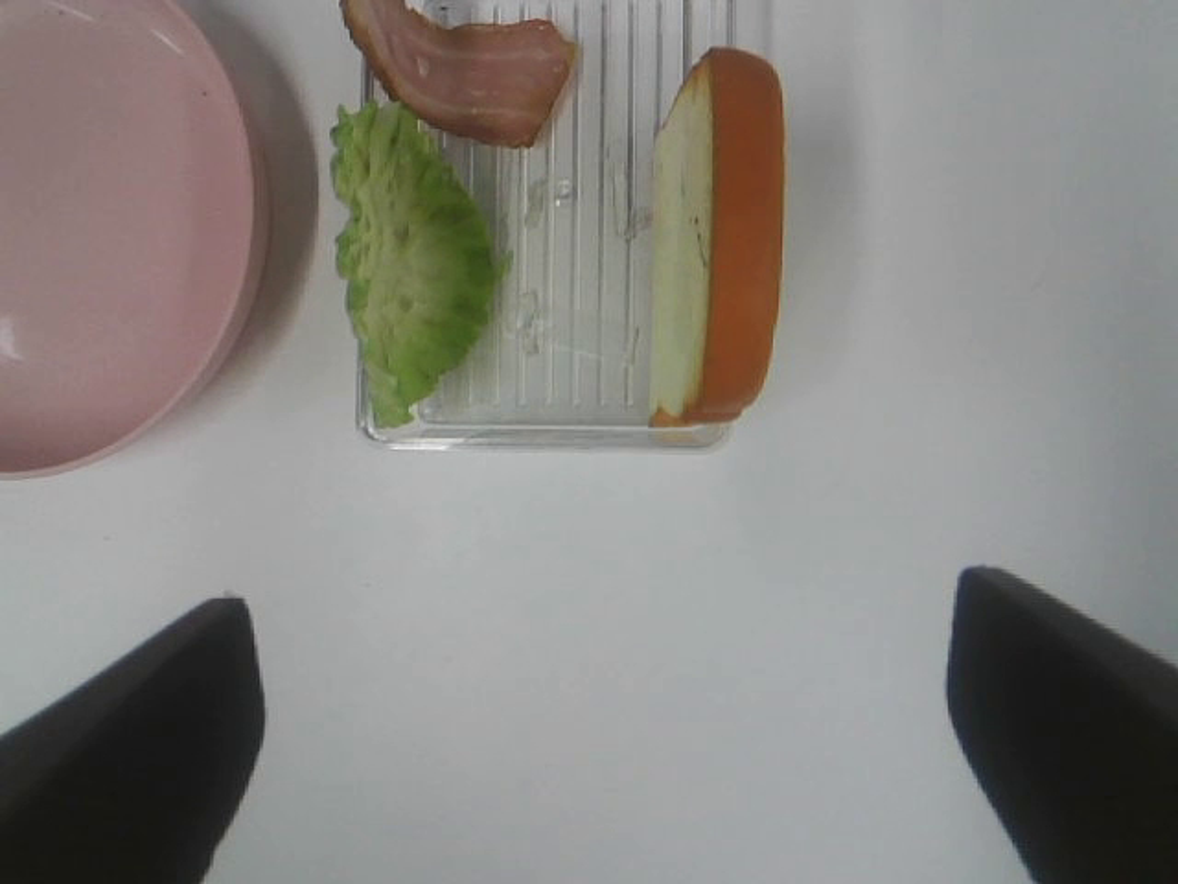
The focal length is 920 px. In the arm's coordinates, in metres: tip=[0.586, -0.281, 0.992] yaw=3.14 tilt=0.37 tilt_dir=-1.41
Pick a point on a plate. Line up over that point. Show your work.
Plate: at (133, 220)
Spot straight below the gripper: (613, 490)
Error right in the picture ≈ -0.194 m
Error up in the picture ≈ 0.108 m
Picture right, in the arm's axes = (cos(yaw), sin(yaw)) = (cos(3.14), sin(3.14)) = (-1.000, 0.002)
Picture up, in the arm's axes = (-sin(yaw), cos(yaw)) = (-0.002, -1.000)
Move = error right * picture right + error up * picture up = -0.194 * (-1.000, 0.002) + 0.108 * (-0.002, -1.000) = (0.194, -0.108) m
Goal = tip + move = (0.586, -0.281) + (0.194, -0.108) = (0.780, -0.389) m
Distance to move = sqrt(0.194^2 + (-0.108)^2) = 0.222 m
Lined up before the move (within 0.02 m)? 0.222 >= 0.02, so no
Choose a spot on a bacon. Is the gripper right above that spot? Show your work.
Bacon: at (481, 81)
Spot straight below the gripper: (613, 490)
Error right in the picture ≈ -0.052 m
Error up in the picture ≈ 0.162 m
Picture right, in the arm's axes = (cos(yaw), sin(yaw)) = (cos(3.14), sin(3.14)) = (-1.000, 0.002)
Picture up, in the arm's axes = (-sin(yaw), cos(yaw)) = (-0.002, -1.000)
Move = error right * picture right + error up * picture up = -0.052 * (-1.000, 0.002) + 0.162 * (-0.002, -1.000) = (0.052, -0.162) m
Goal = tip + move = (0.586, -0.281) + (0.052, -0.162) = (0.638, -0.443) m
Distance to move = sqrt(0.052^2 + (-0.162)^2) = 0.170 m
Lined up (within 0.02 m)? 0.170 >= 0.02, so no
